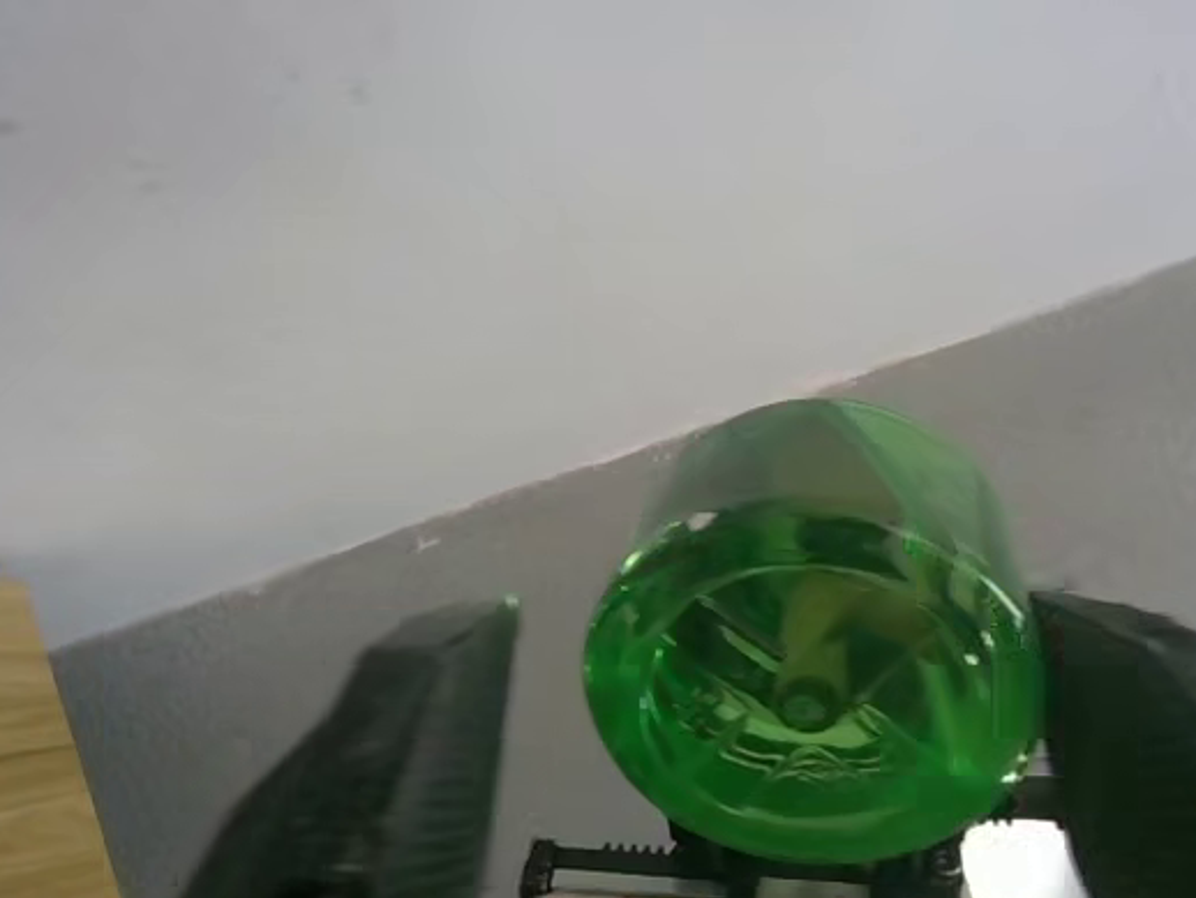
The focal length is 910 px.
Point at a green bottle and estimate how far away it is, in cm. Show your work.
Position in the image: (816, 675)
Opposite edges: (638, 543), (1031, 744)
Size in the image = sqrt((1031 - 638)^2 + (744 - 543)^2) = 441 px
Physical size: about 4.5 cm
Distance = focal length * physical size / size in the image = 910 * 4.5 / 441 = 9.3 cm
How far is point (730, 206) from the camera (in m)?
0.40
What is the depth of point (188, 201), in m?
0.26
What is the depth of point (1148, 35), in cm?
37.0
